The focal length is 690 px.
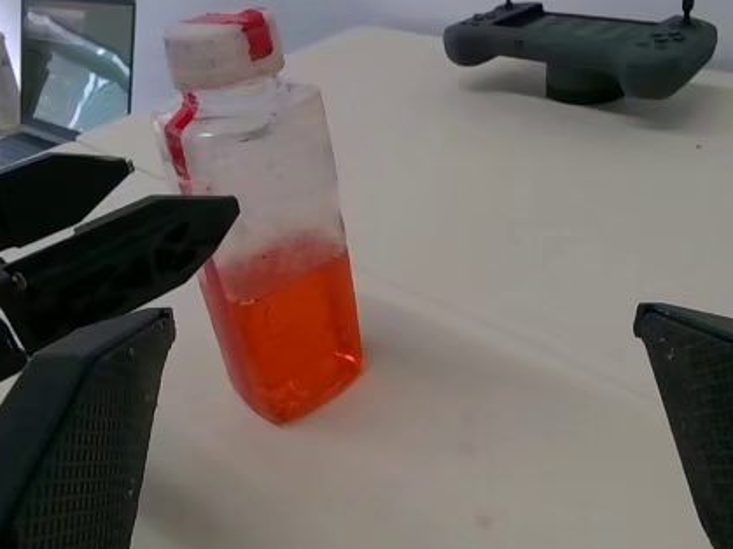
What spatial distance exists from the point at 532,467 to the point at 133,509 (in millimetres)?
198

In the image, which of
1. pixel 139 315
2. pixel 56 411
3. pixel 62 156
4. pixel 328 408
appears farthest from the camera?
pixel 328 408

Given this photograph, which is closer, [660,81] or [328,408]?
[328,408]

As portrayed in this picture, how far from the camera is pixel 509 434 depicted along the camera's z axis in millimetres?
270

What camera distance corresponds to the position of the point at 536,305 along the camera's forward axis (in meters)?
0.34

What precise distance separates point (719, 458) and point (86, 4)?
3.535 feet

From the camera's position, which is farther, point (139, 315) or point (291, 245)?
point (291, 245)

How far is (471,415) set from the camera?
0.28 m

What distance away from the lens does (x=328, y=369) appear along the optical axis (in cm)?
29.9

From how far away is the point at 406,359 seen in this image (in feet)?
1.04

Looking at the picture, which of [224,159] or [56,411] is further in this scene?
[224,159]

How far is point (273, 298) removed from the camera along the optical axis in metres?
0.27

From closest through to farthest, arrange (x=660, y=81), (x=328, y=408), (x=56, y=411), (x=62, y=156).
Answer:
(x=56, y=411)
(x=62, y=156)
(x=328, y=408)
(x=660, y=81)

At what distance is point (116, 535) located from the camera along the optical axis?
77mm

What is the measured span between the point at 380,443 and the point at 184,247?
11.4 cm

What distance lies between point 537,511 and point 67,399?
0.20 m

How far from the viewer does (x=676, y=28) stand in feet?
1.63

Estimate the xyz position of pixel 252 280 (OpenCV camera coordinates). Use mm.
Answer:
(-43, 2, 261)

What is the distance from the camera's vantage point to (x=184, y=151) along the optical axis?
239 mm

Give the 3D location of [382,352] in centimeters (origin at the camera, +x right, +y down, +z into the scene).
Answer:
(0.7, 3.6, 32.2)

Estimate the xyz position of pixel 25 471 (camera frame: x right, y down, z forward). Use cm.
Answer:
(-3.0, 1.8, 6.0)

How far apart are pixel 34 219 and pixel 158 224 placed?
43 mm

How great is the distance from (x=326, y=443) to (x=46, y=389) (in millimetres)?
216
